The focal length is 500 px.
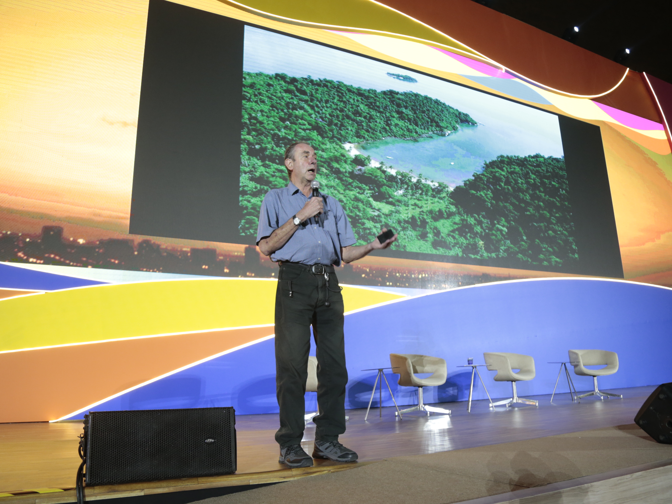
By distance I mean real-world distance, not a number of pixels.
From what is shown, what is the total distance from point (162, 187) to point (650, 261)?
7.31 metres

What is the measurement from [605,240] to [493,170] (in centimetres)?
228

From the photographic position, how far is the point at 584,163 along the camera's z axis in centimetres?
755

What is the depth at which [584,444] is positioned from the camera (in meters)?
2.59

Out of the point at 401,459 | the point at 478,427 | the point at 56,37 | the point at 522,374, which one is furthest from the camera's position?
the point at 522,374

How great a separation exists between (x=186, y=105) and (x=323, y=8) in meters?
2.05

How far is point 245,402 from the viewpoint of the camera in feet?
15.4

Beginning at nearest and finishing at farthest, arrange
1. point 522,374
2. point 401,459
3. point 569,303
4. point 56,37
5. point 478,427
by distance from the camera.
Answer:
point 401,459 < point 478,427 < point 56,37 < point 522,374 < point 569,303

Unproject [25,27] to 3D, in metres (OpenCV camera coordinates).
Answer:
(-2.64, -1.91, 4.26)

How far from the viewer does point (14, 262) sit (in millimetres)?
4005

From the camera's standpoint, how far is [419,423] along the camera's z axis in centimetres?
408

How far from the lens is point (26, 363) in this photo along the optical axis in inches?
155

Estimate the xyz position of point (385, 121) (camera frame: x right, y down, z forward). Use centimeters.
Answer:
(58, -151, 582)

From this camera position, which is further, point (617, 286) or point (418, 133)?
point (617, 286)

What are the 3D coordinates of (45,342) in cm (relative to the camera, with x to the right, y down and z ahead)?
(-233, 72, 402)

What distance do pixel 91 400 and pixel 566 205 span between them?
6.44 m

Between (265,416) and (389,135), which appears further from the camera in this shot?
(389,135)

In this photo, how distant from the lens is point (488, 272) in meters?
6.35

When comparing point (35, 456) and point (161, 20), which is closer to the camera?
point (35, 456)

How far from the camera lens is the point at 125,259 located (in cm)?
435

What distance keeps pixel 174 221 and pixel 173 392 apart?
1519mm

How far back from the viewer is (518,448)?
2518mm

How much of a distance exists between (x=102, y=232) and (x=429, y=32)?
4.60 meters
